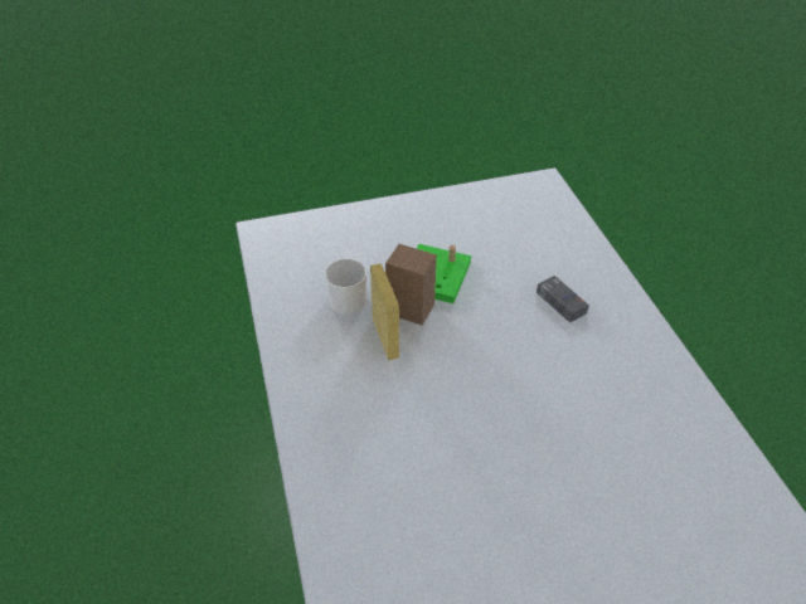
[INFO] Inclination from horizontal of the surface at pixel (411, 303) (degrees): 90
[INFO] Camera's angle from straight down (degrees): 44
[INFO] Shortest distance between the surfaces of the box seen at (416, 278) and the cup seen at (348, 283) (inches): 1.5
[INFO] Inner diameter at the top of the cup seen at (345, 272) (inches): 2.5
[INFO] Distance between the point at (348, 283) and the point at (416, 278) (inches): 6.4
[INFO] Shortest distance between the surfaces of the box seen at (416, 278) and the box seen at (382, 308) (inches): 0.3
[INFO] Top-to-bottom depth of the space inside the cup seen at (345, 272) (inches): 2.2
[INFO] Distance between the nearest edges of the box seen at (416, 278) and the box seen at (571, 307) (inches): 6.8
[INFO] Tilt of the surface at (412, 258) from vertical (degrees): 90
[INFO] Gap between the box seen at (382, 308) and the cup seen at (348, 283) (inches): 1.0
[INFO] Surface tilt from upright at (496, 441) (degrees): 90
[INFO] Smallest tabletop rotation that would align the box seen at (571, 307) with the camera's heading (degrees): 33
